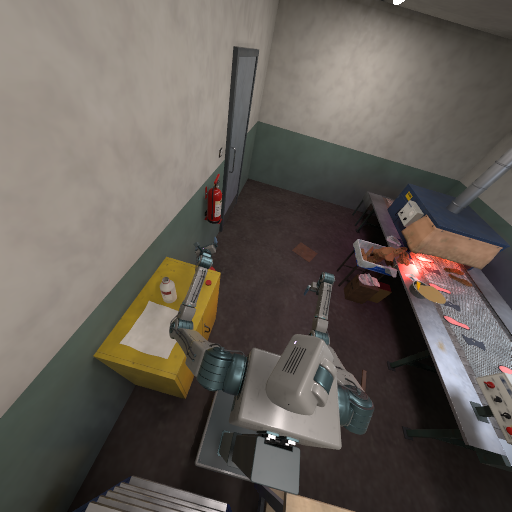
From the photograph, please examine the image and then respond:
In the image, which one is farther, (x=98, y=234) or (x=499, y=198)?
(x=499, y=198)

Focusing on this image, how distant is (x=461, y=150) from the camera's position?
3391mm

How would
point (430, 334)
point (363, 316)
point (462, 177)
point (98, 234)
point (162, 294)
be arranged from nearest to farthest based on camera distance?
point (98, 234), point (162, 294), point (430, 334), point (363, 316), point (462, 177)

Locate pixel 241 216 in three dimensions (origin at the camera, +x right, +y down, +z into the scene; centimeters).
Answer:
(-26.3, -71.7, 354.3)

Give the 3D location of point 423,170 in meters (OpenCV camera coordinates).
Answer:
(3.188, -1.628, 3.715)

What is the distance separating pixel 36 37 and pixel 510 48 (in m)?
4.904

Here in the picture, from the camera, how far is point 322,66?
9.916 feet

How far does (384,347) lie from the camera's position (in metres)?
2.389

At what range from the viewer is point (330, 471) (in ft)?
5.164

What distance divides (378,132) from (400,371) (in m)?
3.746

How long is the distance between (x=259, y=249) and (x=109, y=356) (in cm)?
229.0

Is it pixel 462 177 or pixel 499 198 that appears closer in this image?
pixel 499 198

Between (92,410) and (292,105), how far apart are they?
4532 millimetres

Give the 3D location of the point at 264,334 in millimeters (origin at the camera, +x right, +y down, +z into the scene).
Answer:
(96, 886, 2203)

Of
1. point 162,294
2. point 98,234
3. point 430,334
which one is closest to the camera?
point 98,234

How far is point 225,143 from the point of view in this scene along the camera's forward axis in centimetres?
218.8

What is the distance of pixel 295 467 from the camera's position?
54.3cm

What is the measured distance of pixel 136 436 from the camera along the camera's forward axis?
4.890 feet

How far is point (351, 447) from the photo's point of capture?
169.9 cm

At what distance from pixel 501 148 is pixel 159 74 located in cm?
503.0

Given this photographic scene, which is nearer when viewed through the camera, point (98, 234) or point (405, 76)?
point (98, 234)

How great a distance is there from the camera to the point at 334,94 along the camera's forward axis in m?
3.220

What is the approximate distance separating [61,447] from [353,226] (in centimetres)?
459.6
